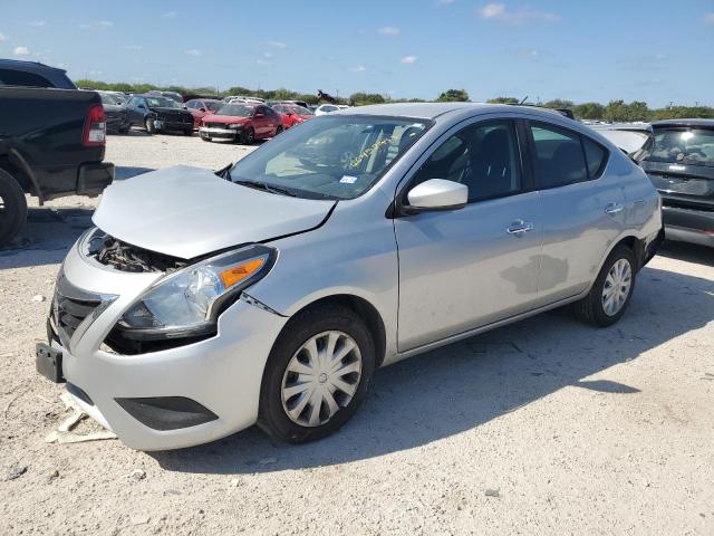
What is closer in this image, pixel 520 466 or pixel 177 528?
pixel 177 528

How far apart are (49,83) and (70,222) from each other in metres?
1.85

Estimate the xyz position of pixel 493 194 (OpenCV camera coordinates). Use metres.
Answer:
(0.87, -0.47, 4.07)

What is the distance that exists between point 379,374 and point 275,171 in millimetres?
1487

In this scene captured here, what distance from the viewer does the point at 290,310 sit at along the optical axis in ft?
9.80

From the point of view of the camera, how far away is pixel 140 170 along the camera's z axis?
13414 mm

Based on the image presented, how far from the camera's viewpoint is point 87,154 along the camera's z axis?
680cm

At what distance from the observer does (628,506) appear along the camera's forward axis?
296 centimetres

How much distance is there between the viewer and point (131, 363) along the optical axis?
2783 mm

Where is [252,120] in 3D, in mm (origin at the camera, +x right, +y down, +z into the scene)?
(-3934, -5574, 24109)

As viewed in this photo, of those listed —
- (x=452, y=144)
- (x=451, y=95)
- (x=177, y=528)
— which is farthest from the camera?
(x=451, y=95)

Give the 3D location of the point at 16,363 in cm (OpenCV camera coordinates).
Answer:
(-213, 59, 399)

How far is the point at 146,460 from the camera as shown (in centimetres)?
308

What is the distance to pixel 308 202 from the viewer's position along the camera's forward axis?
135 inches

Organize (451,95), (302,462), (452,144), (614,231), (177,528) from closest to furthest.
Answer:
(177,528) < (302,462) < (452,144) < (614,231) < (451,95)

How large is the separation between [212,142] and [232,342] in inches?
895

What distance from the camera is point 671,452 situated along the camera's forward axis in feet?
11.3

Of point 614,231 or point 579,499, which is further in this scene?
point 614,231

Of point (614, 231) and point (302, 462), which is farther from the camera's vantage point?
point (614, 231)

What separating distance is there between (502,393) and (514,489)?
1.02m

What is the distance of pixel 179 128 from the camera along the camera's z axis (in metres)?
26.4

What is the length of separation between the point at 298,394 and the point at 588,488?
1.47m

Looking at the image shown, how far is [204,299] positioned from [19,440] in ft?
4.18
